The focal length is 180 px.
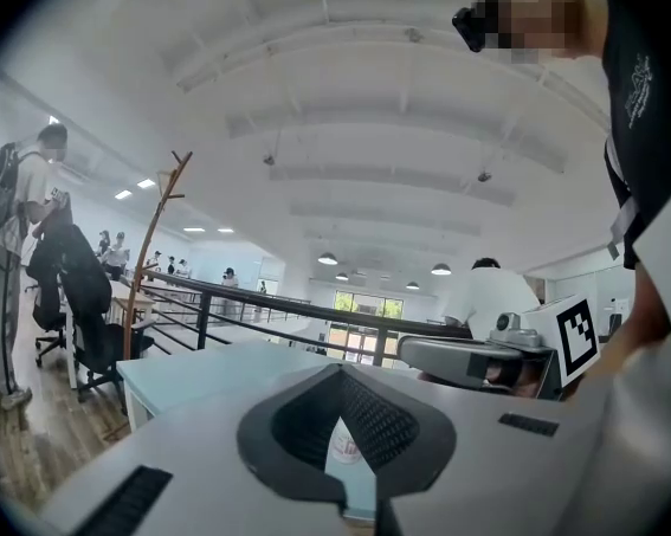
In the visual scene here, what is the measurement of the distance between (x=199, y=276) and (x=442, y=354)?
6653mm

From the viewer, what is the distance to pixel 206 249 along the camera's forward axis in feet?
17.226

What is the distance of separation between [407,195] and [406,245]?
1955 millimetres

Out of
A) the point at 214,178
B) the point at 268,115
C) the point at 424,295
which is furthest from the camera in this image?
the point at 424,295

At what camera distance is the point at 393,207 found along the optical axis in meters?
4.350

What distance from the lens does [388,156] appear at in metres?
2.989

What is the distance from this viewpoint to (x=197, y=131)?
210.2 centimetres

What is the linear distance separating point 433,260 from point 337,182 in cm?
424.5

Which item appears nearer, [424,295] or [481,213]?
[481,213]

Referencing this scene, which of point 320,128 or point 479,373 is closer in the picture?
point 479,373

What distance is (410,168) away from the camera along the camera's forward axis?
3133 millimetres

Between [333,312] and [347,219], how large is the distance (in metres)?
4.226

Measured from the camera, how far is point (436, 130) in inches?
80.22

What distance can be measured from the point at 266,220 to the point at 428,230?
14.610ft

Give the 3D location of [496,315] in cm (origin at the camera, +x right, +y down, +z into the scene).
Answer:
(93.9, 26.9, 80.9)

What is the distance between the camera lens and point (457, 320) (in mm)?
990

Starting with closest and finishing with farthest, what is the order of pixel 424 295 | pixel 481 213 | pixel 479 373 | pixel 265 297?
1. pixel 479 373
2. pixel 265 297
3. pixel 481 213
4. pixel 424 295

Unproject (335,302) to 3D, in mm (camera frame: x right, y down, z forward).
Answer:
(-2, 1316, 6732)

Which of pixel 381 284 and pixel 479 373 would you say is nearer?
pixel 479 373

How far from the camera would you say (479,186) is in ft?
9.524

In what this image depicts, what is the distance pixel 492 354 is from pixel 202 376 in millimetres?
726

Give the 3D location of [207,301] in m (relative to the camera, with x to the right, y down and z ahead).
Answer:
(-1.115, 0.281, 1.353)

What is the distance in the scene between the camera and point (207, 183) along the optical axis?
9.050ft
